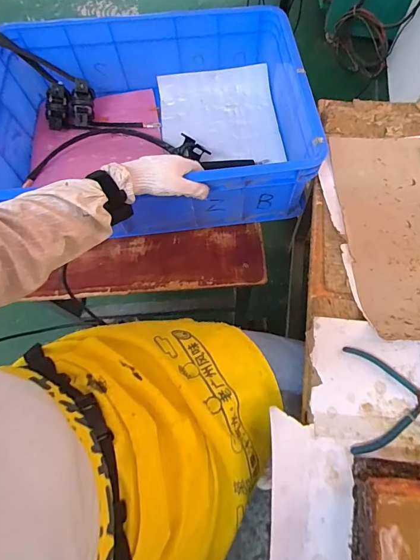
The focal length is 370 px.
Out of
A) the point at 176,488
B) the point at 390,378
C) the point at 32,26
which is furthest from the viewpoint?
the point at 32,26

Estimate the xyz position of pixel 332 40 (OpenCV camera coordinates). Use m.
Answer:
(0.684, -1.334, 1.782)

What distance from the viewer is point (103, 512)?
1.324ft

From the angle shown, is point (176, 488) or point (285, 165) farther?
point (285, 165)

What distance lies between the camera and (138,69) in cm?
80.9

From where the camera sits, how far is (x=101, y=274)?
2.440ft

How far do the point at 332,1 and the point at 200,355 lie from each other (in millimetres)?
2019

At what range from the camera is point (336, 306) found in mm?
597

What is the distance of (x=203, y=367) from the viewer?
56.1cm

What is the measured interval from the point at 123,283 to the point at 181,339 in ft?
0.70

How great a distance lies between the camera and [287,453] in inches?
20.32

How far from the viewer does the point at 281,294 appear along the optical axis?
4.708 ft

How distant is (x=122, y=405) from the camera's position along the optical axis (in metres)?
0.48

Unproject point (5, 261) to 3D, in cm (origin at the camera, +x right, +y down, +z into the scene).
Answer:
(-21.4, -2.5, 40.7)

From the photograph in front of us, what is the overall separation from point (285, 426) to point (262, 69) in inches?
30.23

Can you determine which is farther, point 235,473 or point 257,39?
point 257,39

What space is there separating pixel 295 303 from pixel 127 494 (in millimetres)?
868

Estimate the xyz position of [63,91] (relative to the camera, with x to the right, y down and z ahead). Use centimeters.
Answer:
(-33.5, -43.4, 79.4)

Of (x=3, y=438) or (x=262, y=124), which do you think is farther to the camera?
(x=262, y=124)

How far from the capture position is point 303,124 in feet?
2.06

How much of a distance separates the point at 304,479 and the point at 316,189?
0.45m

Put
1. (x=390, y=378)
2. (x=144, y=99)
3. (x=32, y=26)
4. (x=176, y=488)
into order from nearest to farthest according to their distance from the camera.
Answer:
(x=176, y=488), (x=390, y=378), (x=32, y=26), (x=144, y=99)

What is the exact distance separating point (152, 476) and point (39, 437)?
222 millimetres
